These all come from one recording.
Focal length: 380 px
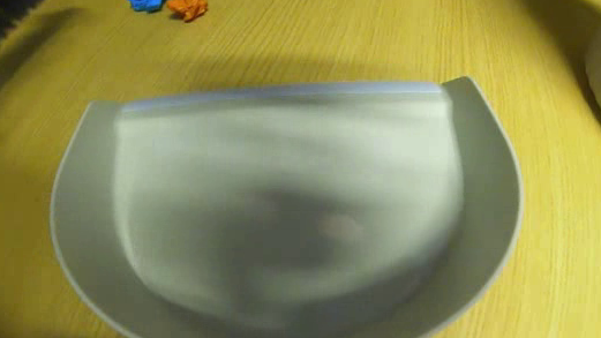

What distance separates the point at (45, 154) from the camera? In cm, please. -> 19.3
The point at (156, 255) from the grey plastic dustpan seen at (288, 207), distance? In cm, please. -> 6.9
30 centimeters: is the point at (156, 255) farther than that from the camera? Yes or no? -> No
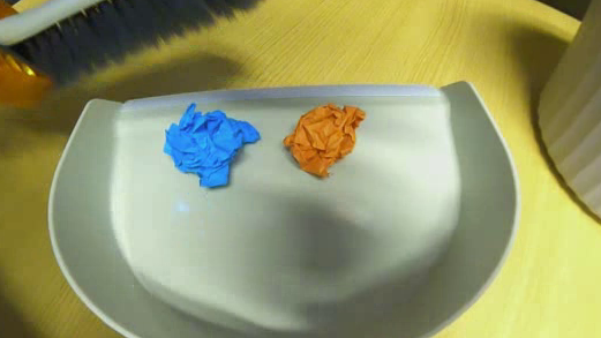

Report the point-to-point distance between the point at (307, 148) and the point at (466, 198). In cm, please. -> 8.1
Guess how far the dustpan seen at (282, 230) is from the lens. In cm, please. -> 16.6
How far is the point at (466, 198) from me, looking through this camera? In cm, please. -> 16.1
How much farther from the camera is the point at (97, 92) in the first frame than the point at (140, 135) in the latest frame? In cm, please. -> 3.1
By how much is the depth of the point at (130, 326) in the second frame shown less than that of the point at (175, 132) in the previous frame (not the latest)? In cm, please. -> 8.0
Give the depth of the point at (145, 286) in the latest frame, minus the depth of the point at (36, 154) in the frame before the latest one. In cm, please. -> -4.4
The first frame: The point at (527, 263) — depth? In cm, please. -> 15.4
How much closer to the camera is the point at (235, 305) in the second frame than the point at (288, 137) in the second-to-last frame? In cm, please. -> 4.0
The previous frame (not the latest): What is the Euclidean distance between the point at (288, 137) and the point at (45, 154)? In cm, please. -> 15.4
